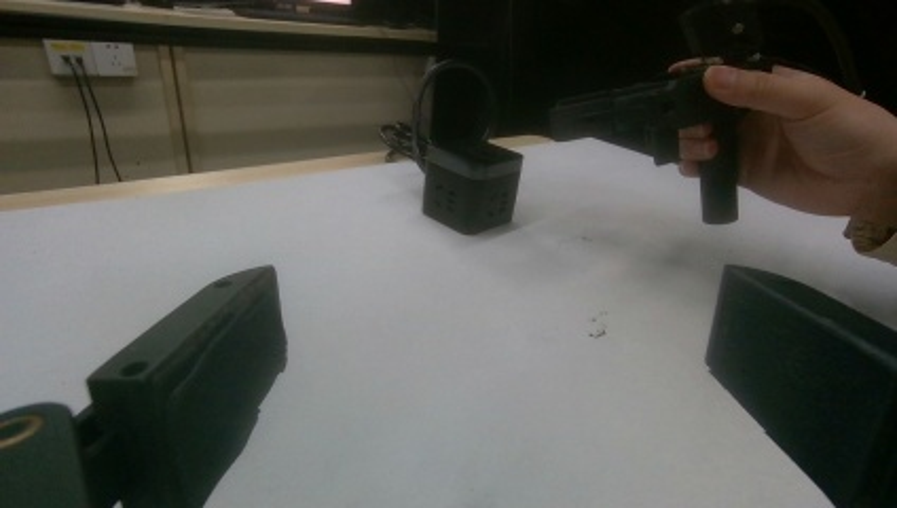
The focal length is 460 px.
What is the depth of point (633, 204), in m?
0.46
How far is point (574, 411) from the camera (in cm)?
20.9
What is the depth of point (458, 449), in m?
0.18
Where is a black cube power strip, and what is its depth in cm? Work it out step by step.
Position in the image: (472, 180)
Opposite edges: (426, 184), (517, 191)
Apparent size = √((517 - 426)² + (191 - 184)²) = 91 px
Actual size ≈ 7.3 cm
Depth = focal length · actual size / apparent size = 460 · 7.3 / 91 = 36.9 cm
